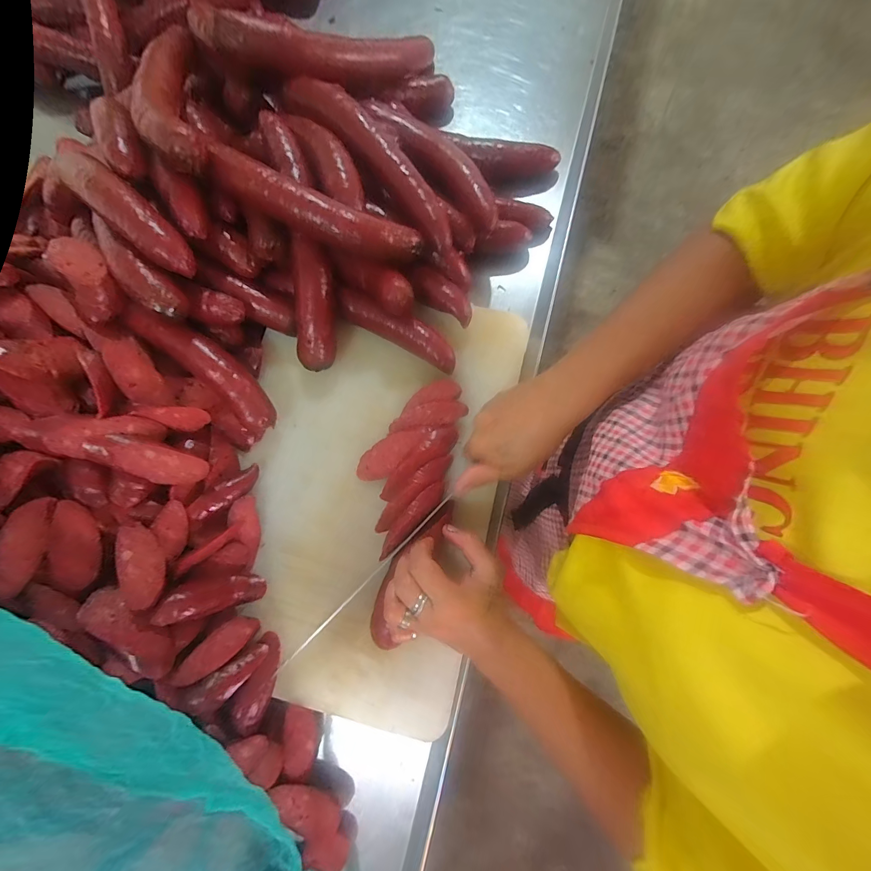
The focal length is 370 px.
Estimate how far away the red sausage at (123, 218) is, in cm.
33.1
